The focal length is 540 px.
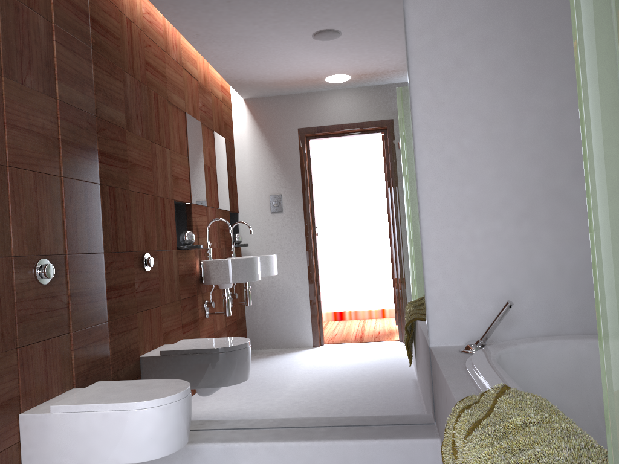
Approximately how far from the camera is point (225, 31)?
2.41 meters

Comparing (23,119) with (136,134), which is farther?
(136,134)

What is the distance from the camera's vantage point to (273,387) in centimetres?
236

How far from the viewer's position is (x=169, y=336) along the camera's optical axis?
7.96 feet

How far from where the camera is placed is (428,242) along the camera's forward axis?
2304mm

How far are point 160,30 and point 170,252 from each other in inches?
40.0

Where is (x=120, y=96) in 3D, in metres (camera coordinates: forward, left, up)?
(2.48, 0.87, 0.63)

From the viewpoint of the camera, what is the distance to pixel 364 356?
2.31m

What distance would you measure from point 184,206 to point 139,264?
336mm

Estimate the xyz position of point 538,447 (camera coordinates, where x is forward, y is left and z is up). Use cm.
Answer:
(101, -43, -41)

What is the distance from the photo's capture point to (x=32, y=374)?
1.92 meters

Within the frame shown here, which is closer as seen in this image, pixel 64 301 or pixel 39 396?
pixel 39 396

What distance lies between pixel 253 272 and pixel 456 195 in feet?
3.09

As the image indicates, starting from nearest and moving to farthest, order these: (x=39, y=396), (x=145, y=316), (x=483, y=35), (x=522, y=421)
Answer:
(x=522, y=421), (x=39, y=396), (x=483, y=35), (x=145, y=316)

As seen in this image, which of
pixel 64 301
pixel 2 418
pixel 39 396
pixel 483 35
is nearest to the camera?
pixel 2 418

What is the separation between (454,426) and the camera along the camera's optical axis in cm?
133

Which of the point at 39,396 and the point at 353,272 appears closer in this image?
the point at 39,396

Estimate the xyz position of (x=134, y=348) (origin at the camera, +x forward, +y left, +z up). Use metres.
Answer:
(2.45, 0.80, -0.53)

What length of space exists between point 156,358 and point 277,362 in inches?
21.8

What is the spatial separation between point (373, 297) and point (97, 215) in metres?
1.29

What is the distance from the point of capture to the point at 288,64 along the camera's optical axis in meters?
2.37

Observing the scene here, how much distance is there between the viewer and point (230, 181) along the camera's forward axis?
7.88 ft

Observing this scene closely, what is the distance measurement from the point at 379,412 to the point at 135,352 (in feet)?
3.69
